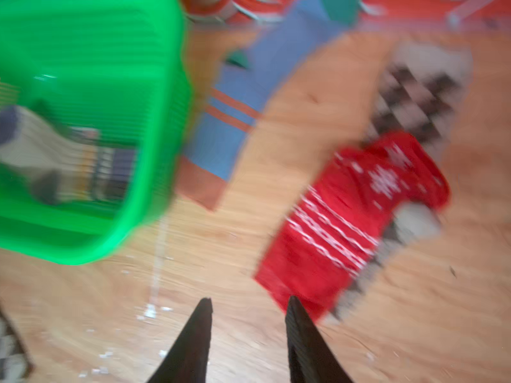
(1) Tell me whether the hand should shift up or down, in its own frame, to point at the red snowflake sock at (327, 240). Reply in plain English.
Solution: The gripper should go down.
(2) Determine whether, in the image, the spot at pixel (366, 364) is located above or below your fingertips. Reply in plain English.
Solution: The spot at pixel (366, 364) appears below the fingertips in the image.
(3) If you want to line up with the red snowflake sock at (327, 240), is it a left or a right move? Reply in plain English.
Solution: Right for the red snowflake sock at (327, 240).
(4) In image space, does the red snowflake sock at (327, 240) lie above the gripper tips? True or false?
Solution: True.
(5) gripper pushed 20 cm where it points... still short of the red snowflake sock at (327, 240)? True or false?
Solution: False.
